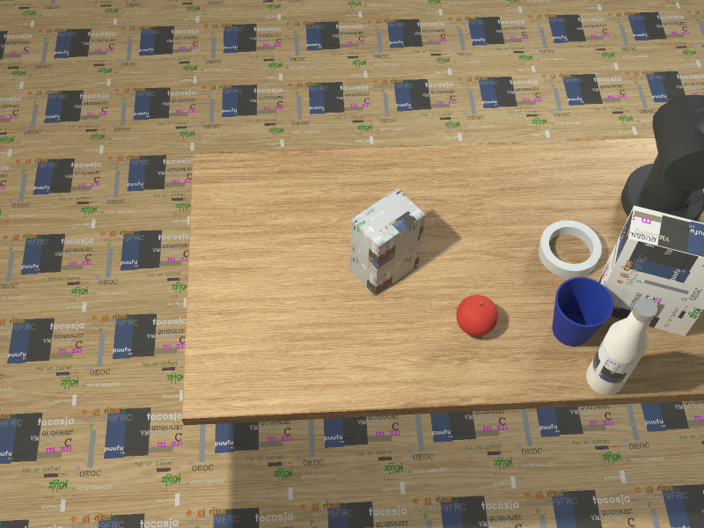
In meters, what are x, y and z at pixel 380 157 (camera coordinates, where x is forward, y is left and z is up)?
(1.704, -0.053, 0.196)

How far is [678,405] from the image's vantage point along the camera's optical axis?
7.164 feet

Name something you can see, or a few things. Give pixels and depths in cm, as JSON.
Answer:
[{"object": "bottle", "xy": [621, 349], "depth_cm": 134.0}]

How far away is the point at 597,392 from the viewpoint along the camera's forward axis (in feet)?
4.795

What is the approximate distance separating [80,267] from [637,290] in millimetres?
1458

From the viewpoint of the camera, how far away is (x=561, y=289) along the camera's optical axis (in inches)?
57.52

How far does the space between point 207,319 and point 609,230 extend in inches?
28.22

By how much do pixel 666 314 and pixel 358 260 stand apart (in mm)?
503

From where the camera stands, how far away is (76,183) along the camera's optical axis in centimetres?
249.8

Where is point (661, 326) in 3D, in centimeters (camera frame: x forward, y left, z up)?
(151.6, -50.8, -10.3)

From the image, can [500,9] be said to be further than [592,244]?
Yes

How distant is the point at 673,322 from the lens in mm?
1494

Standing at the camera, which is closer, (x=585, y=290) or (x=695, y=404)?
(x=585, y=290)

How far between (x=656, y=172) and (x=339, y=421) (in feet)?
3.128

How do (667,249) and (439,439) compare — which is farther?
(439,439)

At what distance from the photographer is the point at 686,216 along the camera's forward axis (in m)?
1.603

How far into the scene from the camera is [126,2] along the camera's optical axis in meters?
2.870

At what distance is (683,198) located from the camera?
1.575m
